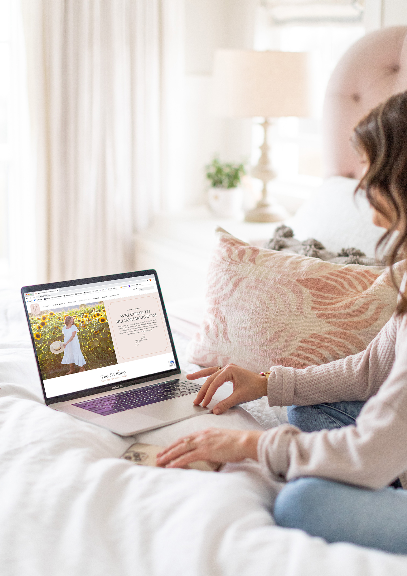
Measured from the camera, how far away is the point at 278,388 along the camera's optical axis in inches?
40.4

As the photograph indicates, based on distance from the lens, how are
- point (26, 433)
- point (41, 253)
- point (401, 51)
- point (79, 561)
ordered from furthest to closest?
point (41, 253)
point (401, 51)
point (26, 433)
point (79, 561)

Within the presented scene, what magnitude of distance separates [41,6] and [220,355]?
2.10 m

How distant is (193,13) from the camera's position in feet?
9.87

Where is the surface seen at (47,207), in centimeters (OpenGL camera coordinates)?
(-78, 40, -279)

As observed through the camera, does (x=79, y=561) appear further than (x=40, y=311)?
No

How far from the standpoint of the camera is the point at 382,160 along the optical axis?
2.74 ft

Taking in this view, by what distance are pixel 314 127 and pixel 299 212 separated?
3.86ft

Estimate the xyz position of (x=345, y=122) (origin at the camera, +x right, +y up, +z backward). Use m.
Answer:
(0.50, 0.58, -1.96)

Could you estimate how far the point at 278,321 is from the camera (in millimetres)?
1181

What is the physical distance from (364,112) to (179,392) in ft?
4.21

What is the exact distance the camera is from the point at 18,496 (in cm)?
71

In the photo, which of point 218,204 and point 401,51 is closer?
point 401,51

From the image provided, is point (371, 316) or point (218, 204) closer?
point (371, 316)

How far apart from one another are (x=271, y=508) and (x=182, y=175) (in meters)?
2.55

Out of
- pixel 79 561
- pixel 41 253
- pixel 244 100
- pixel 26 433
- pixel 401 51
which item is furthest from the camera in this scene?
pixel 41 253

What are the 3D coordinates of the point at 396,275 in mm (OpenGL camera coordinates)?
(390, 25, -1127)

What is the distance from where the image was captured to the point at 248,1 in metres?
2.92

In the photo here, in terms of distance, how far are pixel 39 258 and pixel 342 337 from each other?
2.02 meters

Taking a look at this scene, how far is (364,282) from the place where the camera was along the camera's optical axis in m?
1.20

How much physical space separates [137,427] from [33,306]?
33 centimetres

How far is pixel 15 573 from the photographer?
60 centimetres

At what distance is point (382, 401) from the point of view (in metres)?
0.74
